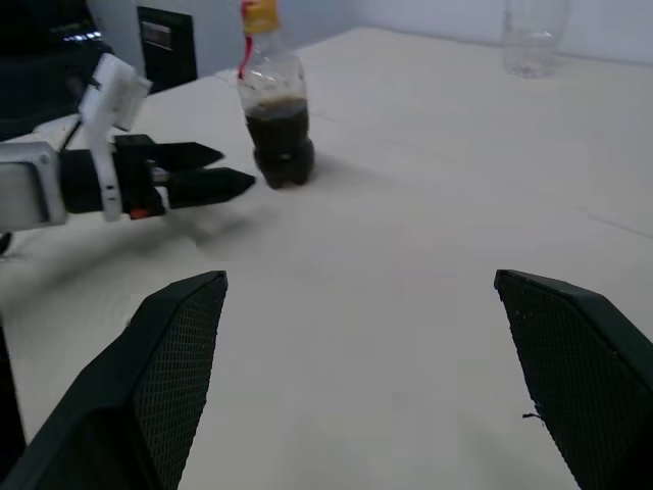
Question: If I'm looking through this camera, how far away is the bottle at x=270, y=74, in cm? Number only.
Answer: 32.7

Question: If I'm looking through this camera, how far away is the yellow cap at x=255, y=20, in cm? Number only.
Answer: 31.0

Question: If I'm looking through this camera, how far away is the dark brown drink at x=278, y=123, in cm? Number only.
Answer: 34.3

